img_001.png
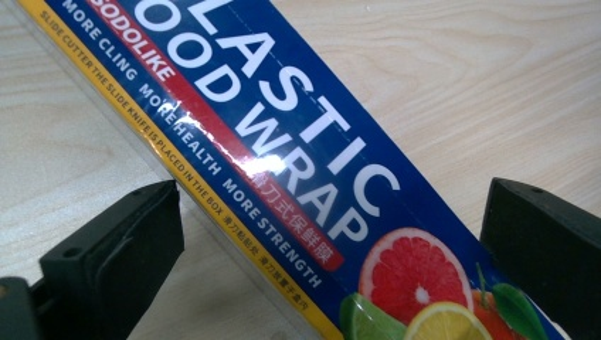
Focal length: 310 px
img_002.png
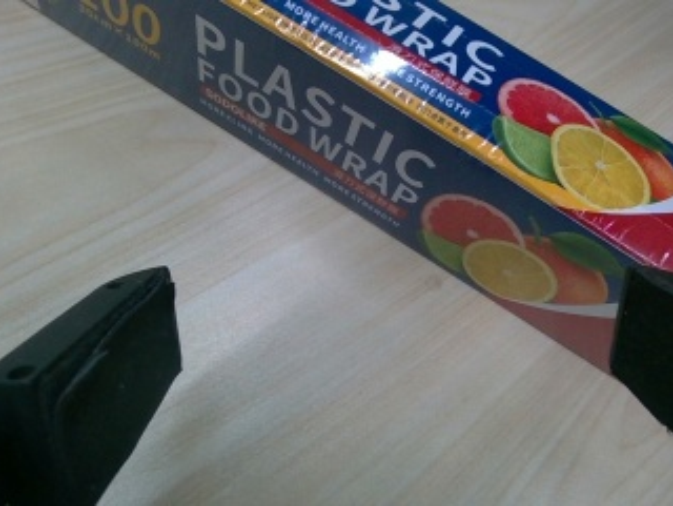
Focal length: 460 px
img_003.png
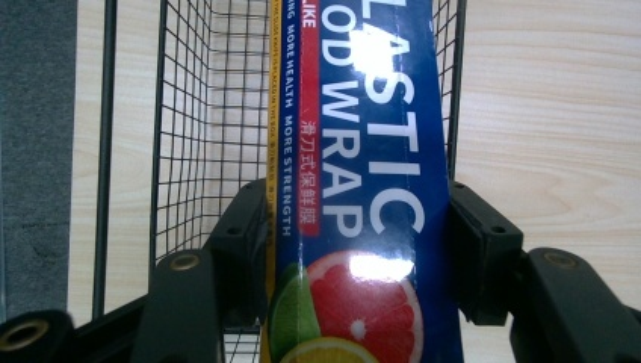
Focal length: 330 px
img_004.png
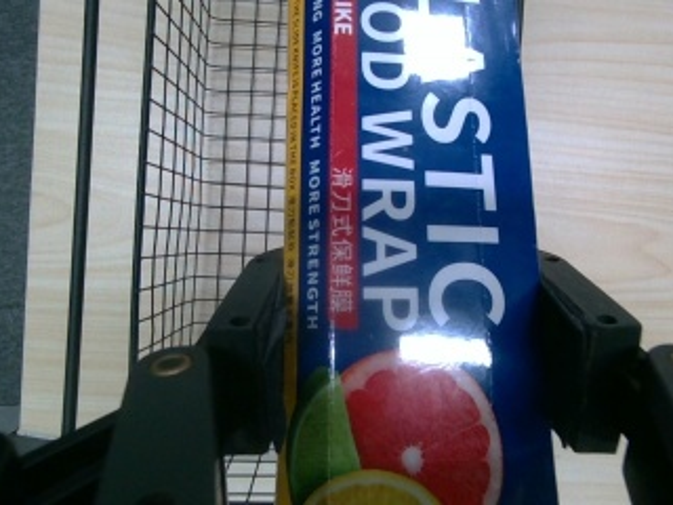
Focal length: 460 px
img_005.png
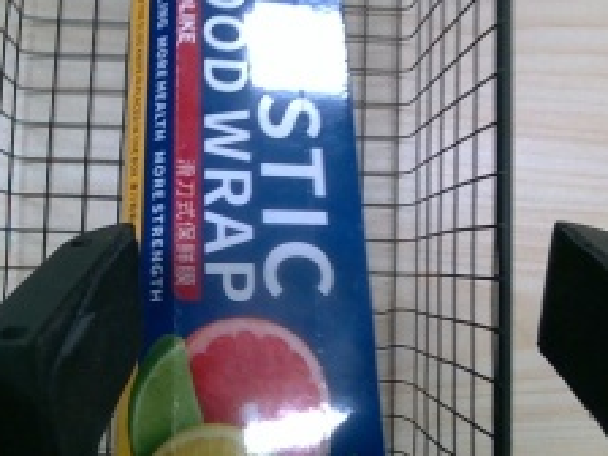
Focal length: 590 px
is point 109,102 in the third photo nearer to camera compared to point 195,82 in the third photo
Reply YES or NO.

YES

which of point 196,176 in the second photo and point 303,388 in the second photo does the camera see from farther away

point 196,176 in the second photo

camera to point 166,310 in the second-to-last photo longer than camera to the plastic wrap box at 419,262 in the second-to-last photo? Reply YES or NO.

YES

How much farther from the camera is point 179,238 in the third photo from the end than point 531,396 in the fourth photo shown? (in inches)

6 inches

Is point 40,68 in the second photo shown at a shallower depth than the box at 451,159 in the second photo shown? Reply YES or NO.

NO

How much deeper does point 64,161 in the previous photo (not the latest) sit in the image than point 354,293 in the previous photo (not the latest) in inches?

7 inches

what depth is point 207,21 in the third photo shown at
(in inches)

9 inches

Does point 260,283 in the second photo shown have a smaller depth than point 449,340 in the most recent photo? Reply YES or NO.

YES

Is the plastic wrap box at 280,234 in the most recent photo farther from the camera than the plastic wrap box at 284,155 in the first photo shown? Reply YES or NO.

YES

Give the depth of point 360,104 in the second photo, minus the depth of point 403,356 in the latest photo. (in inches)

-4 inches

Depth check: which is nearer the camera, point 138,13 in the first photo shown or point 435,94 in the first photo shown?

point 138,13 in the first photo shown

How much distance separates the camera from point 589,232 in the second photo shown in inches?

5 inches

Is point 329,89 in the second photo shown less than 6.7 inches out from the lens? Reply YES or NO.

YES

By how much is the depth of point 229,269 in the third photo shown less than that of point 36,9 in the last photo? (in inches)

5 inches

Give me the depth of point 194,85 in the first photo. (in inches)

3 inches

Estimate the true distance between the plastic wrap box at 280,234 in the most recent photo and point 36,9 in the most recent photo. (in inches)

6 inches

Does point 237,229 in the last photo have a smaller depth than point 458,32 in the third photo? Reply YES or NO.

YES

